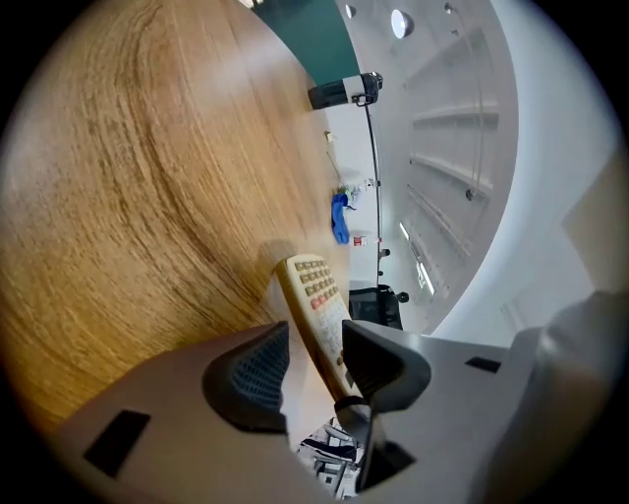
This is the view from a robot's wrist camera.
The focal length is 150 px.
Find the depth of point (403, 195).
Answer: Somewhere near 493.2 centimetres.
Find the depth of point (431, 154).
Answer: Somewhere near 304.0 centimetres.
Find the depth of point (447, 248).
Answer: Somewhere near 304.7 centimetres.
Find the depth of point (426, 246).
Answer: Somewhere near 406.4 centimetres.
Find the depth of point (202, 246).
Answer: Somewhere near 6.6 centimetres.
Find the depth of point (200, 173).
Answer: Somewhere near 6.3 centimetres.
